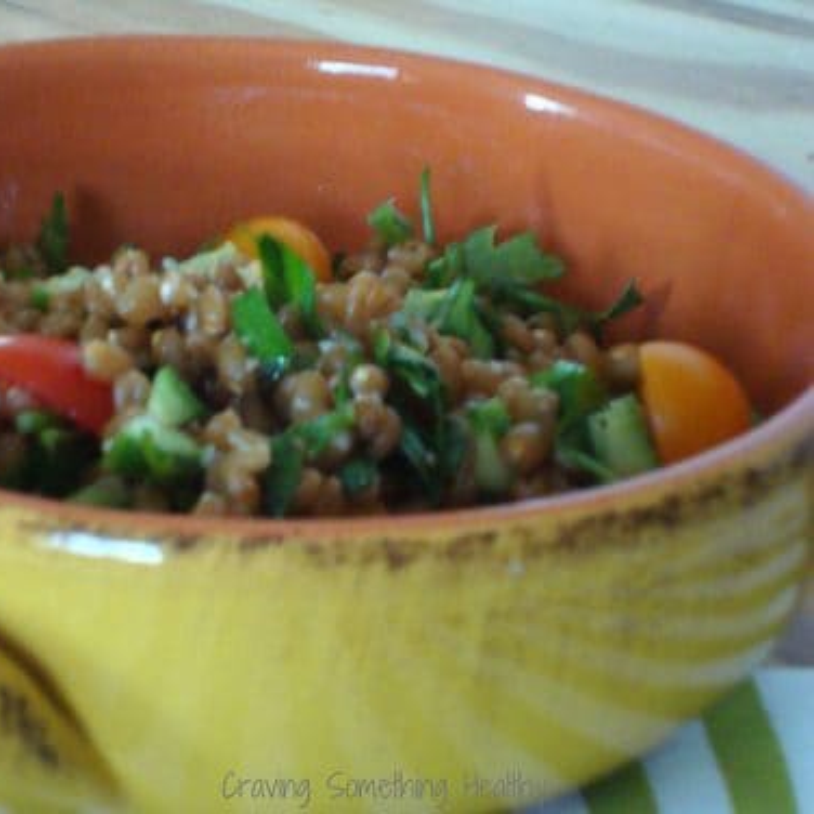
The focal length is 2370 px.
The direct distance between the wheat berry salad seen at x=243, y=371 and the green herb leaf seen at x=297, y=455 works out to 3 cm.
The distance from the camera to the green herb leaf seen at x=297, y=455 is 35 cm.
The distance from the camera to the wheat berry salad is 37 cm.
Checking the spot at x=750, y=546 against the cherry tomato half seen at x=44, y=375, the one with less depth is the spot at x=750, y=546.
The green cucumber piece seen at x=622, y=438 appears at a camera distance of 38 cm.
